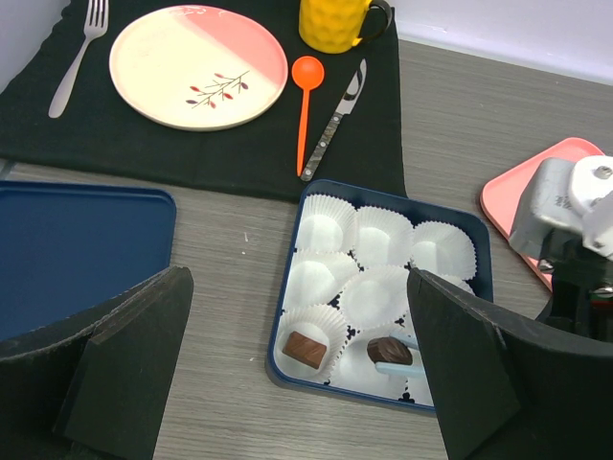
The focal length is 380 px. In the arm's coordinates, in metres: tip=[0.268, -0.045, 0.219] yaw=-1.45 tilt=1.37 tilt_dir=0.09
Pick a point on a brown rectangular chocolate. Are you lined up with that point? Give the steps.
Brown rectangular chocolate: at (305, 350)
Spot straight below the gripper: (271, 351)
Gap right in the image ≈ 0.032 m
Gap up in the image ≈ 0.009 m
Image right, in the arm's axes = (cos(yaw), sin(yaw)) = (cos(-1.45), sin(-1.45)) = (0.121, -0.993)
Image up, in the arm's axes = (-sin(yaw), cos(yaw)) = (0.993, 0.121)
Move = gap right · image right + gap up · image up = 0.032 · (0.121, -0.993) + 0.009 · (0.993, 0.121) = (0.013, -0.031) m
Goal = tip + move = (0.268, -0.045) + (0.013, -0.031) = (0.281, -0.076) m
Length of the move = √(0.013² + (-0.031)²) = 0.034 m
Lined up (within 0.02 m)? 0.034 ≥ 0.02, so no
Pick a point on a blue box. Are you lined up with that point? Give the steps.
Blue box: at (418, 211)
Spot straight below the gripper: (271, 351)
Gap right in the image ≈ 0.143 m
Gap up in the image ≈ 0.141 m
Image right, in the arm's axes = (cos(yaw), sin(yaw)) = (cos(-1.45), sin(-1.45)) = (0.121, -0.993)
Image up, in the arm's axes = (-sin(yaw), cos(yaw)) = (0.993, 0.121)
Move = gap right · image right + gap up · image up = 0.143 · (0.121, -0.993) + 0.141 · (0.993, 0.121) = (0.157, -0.125) m
Goal = tip + move = (0.268, -0.045) + (0.157, -0.125) = (0.425, -0.170) m
Length of the move = √(0.157² + (-0.125)²) = 0.201 m
Lined up (within 0.02 m)? 0.201 ≥ 0.02, so no
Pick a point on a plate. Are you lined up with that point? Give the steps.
Plate: at (196, 67)
Spot straight below the gripper: (271, 351)
Gap right in the image ≈ -0.100 m
Gap up in the image ≈ 0.337 m
Image right, in the arm's axes = (cos(yaw), sin(yaw)) = (cos(-1.45), sin(-1.45)) = (0.121, -0.993)
Image up, in the arm's axes = (-sin(yaw), cos(yaw)) = (0.993, 0.121)
Move = gap right · image right + gap up · image up = -0.100 · (0.121, -0.993) + 0.337 · (0.993, 0.121) = (0.323, 0.140) m
Goal = tip + move = (0.268, -0.045) + (0.323, 0.140) = (0.591, 0.095) m
Length of the move = √(0.323² + 0.140²) = 0.352 m
Lined up (within 0.02 m)? 0.352 ≥ 0.02, so no
